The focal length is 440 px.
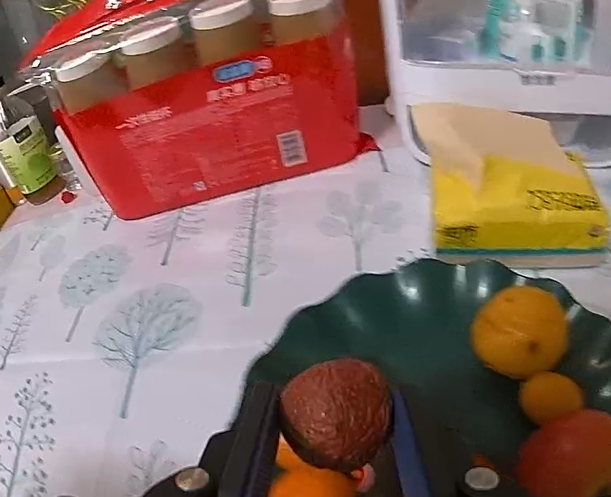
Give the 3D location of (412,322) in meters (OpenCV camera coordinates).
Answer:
(0.069, 0.048, 0.276)

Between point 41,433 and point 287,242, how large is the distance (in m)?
0.261

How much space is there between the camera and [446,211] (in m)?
0.295

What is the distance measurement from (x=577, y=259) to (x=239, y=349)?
0.259 metres

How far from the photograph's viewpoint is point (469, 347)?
0.841ft

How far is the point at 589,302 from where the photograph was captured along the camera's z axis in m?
0.264

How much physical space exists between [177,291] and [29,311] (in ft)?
0.597

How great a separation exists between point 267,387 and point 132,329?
26.3 centimetres

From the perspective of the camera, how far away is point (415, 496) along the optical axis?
75mm

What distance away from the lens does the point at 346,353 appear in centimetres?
26.9

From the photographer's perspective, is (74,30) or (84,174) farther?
(84,174)

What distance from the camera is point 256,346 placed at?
30.2 cm

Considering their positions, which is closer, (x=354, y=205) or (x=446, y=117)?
(x=446, y=117)

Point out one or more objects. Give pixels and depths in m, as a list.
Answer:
- red apple (585, 459): 0.138 m
- brown wrinkled round fruit (337, 423): 0.103 m
- yellow tissue pack (517, 203): 0.275 m
- white storage box (520, 23): 0.311 m
- dark green scalloped fruit plate (405, 296): 0.284 m
- yellow citrus (520, 329): 0.211 m

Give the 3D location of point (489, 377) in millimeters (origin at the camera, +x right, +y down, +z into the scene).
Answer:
(110, 76, 237)

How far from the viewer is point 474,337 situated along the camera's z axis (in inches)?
9.22

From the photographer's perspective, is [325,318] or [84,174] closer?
[325,318]

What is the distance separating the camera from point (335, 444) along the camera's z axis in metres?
0.101
